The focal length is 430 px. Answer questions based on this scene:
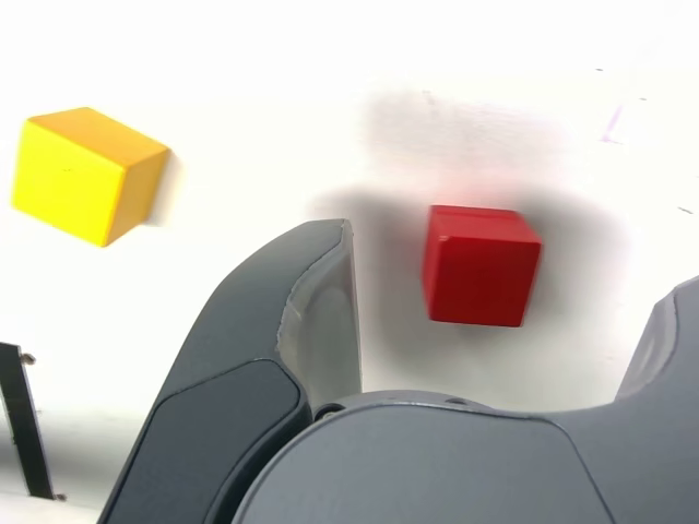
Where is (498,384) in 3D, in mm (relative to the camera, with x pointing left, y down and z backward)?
(-88, 71, -246)

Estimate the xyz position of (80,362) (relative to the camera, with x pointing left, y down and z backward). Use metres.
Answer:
(0.165, 0.062, -0.262)

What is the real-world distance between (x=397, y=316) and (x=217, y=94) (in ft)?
0.459

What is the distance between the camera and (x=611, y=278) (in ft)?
0.697

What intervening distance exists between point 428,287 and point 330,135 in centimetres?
8.1

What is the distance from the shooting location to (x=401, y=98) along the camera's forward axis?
183 millimetres

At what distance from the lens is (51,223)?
174mm

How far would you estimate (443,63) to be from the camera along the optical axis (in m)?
0.176

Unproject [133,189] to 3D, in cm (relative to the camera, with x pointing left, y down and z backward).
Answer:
(9.0, -3.1, -17.9)

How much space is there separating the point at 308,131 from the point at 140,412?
214mm

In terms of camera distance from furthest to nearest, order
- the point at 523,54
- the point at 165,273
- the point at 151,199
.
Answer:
1. the point at 165,273
2. the point at 151,199
3. the point at 523,54

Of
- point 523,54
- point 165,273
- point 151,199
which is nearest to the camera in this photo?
point 523,54

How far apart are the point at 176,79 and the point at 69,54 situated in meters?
0.048

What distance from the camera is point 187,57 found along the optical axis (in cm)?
18.1

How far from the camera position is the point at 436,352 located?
239 millimetres

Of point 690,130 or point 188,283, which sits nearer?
point 690,130

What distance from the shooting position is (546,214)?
20.0 centimetres

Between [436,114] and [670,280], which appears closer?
[436,114]

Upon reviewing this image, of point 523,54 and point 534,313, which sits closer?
point 523,54

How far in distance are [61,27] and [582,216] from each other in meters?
0.246

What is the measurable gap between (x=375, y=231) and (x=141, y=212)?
0.112 m

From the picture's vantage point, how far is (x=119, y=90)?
18.9cm

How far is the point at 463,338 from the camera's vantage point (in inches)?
9.22
